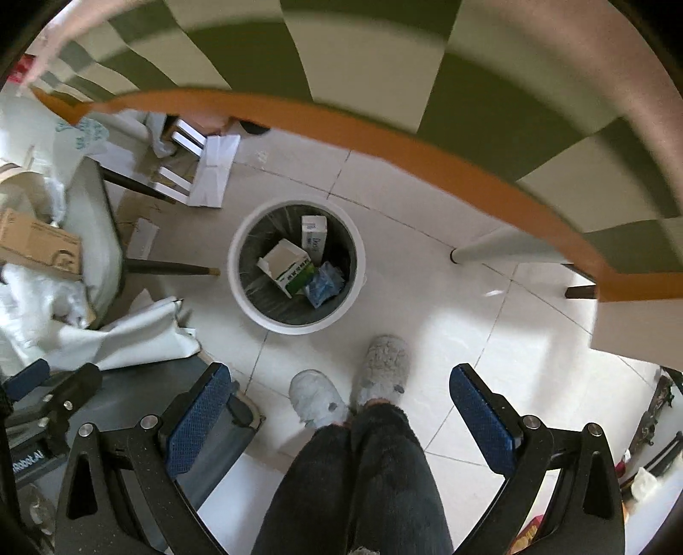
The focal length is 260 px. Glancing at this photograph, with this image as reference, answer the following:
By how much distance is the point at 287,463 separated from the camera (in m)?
0.726

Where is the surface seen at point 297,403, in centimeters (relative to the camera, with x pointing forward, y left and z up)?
(66.2, 10.5, -30.7)

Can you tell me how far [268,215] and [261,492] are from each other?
702mm

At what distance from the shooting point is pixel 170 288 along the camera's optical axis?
0.763m

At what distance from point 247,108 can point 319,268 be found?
1.364ft

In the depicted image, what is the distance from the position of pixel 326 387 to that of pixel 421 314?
31.8 centimetres

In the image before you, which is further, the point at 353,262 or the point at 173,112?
the point at 353,262

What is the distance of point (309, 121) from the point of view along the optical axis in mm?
176

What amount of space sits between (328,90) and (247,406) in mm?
799

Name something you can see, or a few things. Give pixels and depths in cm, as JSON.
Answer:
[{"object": "round white trash bin", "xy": [238, 294], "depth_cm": 46.2}, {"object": "blue crumpled wrapper", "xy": [326, 283], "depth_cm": 57.8}]

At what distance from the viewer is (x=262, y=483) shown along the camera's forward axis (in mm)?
580

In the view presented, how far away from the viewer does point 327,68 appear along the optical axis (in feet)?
0.368

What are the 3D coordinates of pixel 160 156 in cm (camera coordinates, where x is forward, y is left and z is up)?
(67.9, 60.8, 45.9)

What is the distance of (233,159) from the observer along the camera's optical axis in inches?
29.00

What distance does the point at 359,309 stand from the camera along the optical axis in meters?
0.703

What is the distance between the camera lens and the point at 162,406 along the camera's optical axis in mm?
474

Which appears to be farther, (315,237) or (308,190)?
(308,190)

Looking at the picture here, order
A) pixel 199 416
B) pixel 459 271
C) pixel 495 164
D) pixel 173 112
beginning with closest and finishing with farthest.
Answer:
pixel 199 416 < pixel 495 164 < pixel 173 112 < pixel 459 271
